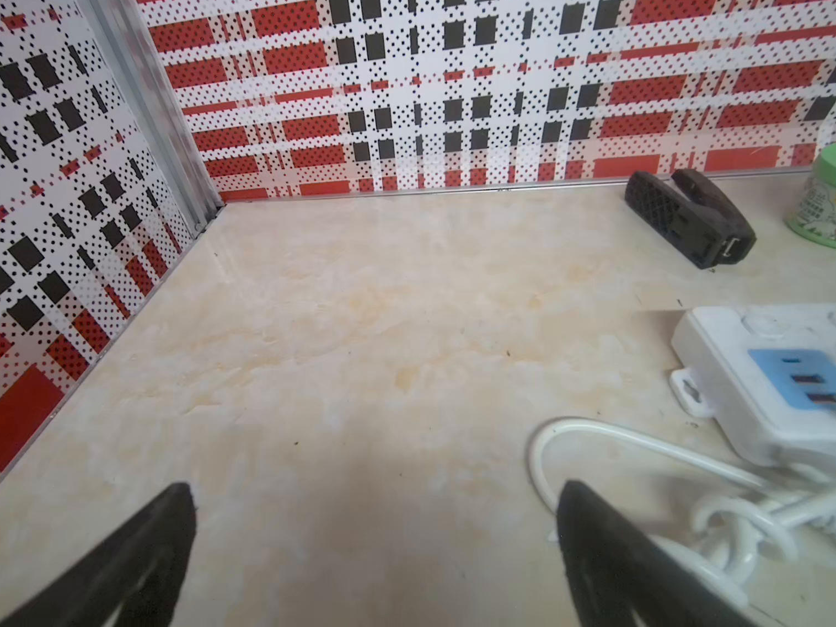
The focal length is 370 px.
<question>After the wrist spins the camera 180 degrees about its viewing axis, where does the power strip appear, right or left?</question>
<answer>left</answer>
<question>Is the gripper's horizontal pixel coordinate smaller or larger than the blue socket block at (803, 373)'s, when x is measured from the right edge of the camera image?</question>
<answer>larger</answer>
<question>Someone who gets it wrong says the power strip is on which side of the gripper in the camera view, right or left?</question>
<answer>left</answer>
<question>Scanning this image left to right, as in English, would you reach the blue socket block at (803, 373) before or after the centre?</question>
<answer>after</answer>
